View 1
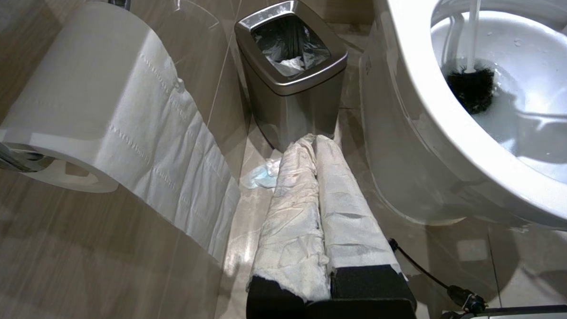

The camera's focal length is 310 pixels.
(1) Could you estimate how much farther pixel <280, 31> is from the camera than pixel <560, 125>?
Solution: by 215 mm
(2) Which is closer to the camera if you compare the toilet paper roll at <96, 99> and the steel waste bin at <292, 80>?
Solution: The closer one is the toilet paper roll.
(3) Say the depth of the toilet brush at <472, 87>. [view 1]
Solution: 589 mm or so.
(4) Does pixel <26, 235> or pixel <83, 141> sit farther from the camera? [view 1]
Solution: Pixel <26, 235> is deeper.
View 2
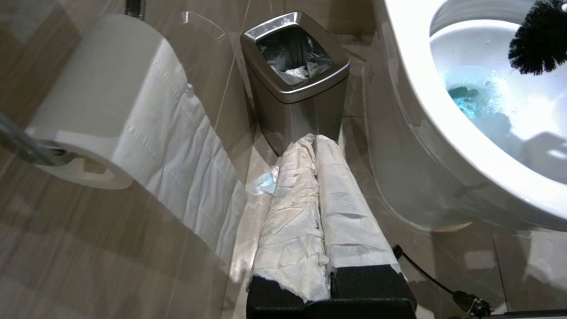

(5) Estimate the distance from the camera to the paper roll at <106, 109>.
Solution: It's 182 mm away.
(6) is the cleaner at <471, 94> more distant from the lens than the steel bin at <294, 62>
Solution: No
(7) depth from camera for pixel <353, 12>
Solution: About 1110 mm from the camera.
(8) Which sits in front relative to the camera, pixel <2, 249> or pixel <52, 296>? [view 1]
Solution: Pixel <2, 249>, I think.
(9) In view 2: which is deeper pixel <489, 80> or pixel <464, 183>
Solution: I'd go with pixel <489, 80>.
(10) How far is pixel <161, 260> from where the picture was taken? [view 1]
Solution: Pixel <161, 260> sits about 430 mm away.
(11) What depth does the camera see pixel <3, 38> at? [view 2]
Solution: It's roughly 203 mm from the lens.
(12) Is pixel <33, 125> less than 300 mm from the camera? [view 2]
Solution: Yes
